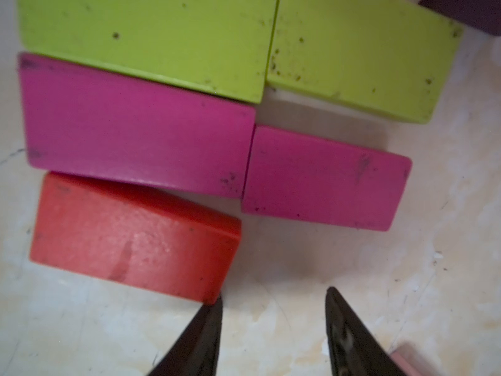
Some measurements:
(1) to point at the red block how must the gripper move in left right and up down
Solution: left by 45mm, then up by 43mm
